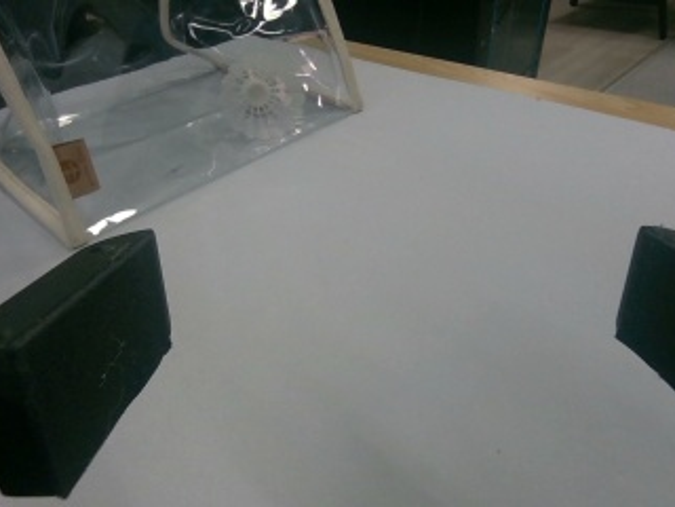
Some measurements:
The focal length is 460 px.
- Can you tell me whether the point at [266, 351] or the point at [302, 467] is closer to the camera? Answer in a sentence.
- That's the point at [302, 467].
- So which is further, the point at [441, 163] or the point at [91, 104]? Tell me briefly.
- The point at [91, 104].
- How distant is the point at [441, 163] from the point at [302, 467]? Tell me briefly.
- Looks like 225 mm.
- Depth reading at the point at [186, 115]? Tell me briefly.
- Roughly 417 mm from the viewpoint.
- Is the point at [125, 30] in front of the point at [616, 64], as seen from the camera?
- Yep
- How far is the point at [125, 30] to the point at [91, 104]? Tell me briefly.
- Approximately 77 mm.
